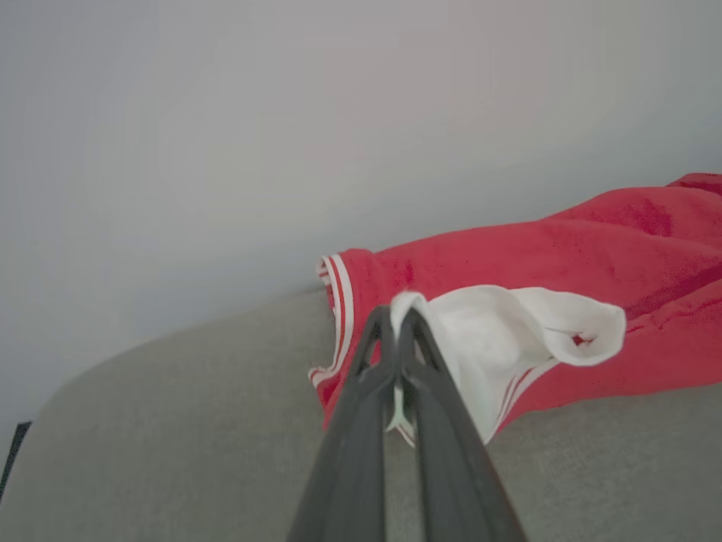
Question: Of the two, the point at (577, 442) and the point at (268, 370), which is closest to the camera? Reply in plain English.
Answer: I'd say the point at (577, 442).

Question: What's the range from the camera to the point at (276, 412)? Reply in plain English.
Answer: Its depth is about 28.4cm.

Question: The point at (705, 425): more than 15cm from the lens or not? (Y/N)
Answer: Y

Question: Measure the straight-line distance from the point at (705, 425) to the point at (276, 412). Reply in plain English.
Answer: Estimated: 29.4cm.

